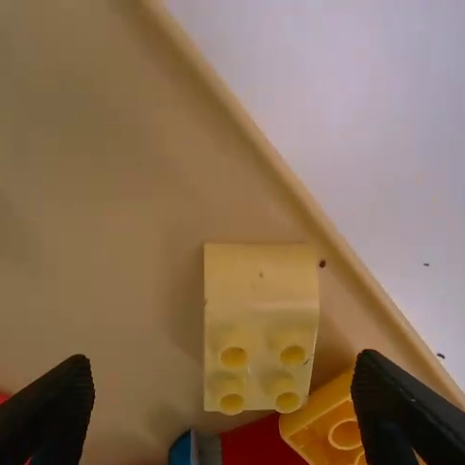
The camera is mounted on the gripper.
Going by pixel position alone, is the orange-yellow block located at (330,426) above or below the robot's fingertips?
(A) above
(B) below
B
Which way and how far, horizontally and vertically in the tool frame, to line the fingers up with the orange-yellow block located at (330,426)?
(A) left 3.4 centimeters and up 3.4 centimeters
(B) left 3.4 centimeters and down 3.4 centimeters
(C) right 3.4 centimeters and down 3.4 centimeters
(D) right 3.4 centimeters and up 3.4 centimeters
C
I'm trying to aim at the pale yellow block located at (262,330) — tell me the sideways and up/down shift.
right 1.1 centimeters and up 0.2 centimeters
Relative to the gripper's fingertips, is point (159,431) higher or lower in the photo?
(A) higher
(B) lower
B
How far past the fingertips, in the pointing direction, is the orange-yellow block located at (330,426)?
1.0 centimeters
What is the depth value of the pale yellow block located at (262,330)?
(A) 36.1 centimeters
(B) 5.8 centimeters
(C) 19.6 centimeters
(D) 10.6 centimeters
D
